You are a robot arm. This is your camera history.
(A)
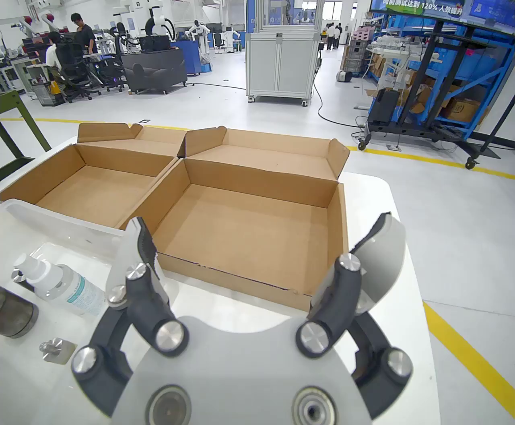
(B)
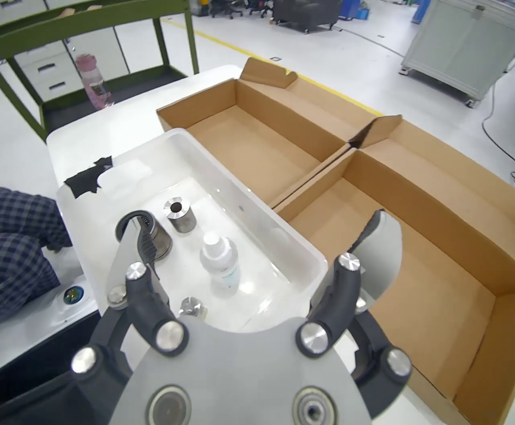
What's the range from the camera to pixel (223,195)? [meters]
0.31 meters.
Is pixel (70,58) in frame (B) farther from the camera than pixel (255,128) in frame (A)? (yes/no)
No.
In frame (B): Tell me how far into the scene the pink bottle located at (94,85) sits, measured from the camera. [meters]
0.77 meters.
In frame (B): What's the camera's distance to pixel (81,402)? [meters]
0.40 meters.
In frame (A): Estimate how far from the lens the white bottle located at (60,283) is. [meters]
0.20 meters.
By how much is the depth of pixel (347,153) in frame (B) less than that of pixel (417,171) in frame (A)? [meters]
1.24 meters.
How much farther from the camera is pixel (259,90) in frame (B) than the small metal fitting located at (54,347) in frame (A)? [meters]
0.23 meters.
